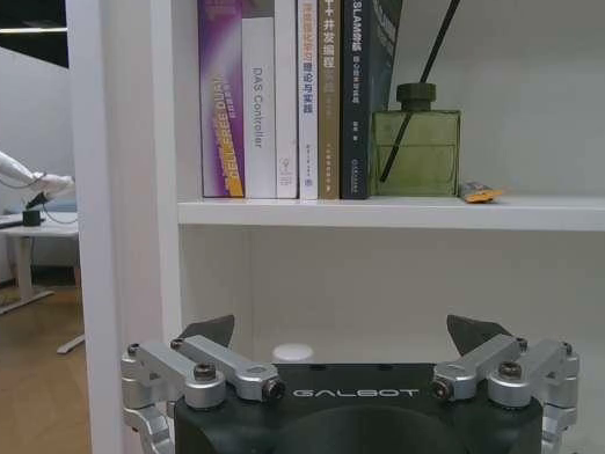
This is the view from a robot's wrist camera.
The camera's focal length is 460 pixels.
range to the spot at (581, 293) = 58.3 cm
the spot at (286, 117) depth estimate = 42.2 cm
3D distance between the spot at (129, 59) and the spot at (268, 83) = 30.3 cm
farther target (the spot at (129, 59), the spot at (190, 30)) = The spot at (129, 59)
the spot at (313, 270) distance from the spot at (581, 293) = 35.5 cm
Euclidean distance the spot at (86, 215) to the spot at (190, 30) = 36.3 cm
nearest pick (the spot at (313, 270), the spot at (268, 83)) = The spot at (268, 83)
